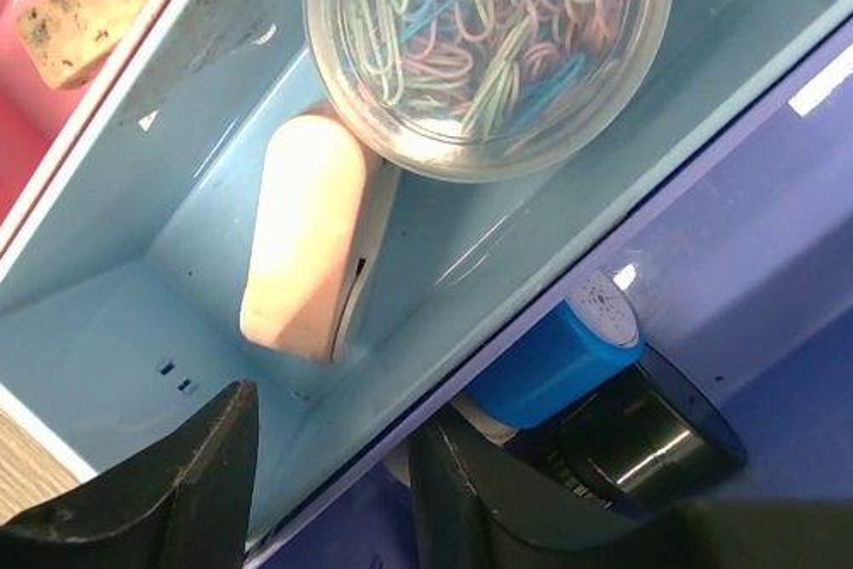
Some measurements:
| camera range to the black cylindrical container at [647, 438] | 14.0 centimeters |
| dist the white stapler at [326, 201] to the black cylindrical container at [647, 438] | 8.4 centimeters |
